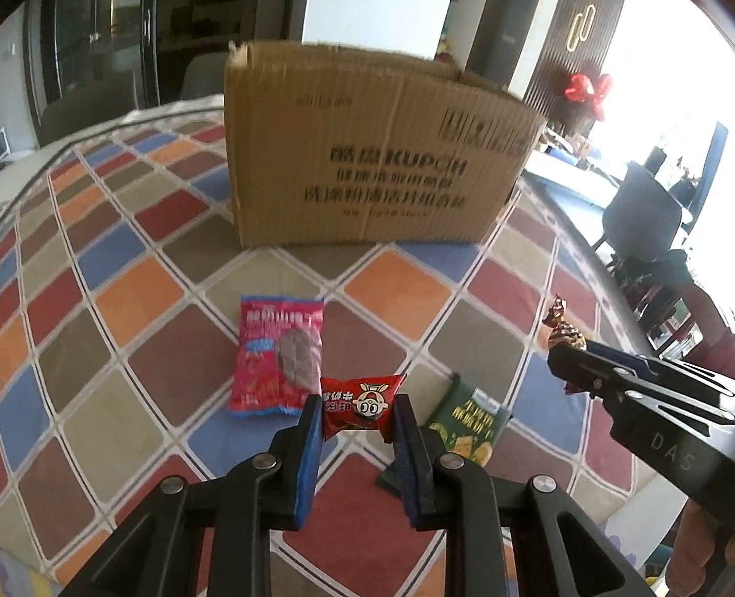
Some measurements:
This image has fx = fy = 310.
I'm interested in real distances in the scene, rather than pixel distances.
### The spot at pixel 396,402 from the spot at pixel 390,113, distance?
16.7 centimeters

### please estimate depth for the spot at pixel 447,494
6.6 centimeters

### Estimate the real-world distance between the spot at pixel 419,572 and the spot at pixel 360,366.
13.3 centimeters

### Distance of the spot at pixel 419,572 from camera < 7 centimeters?
no

### Nearer to camera: the spot at pixel 526,83, or the spot at pixel 390,113?
the spot at pixel 390,113

### How far is the spot at pixel 396,402 from me, looking through this camera?
11.2 centimeters

